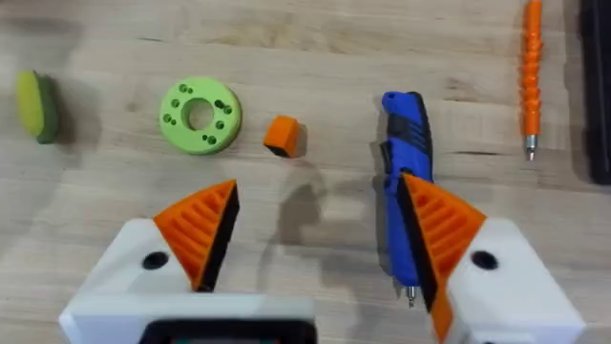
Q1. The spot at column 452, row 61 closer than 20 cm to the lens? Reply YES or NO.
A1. NO

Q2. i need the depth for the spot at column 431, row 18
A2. 41.4 cm

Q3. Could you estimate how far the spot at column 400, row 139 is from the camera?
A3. 36.7 cm

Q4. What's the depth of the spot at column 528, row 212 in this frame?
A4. 38.9 cm

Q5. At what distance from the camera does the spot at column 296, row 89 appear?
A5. 41.2 cm

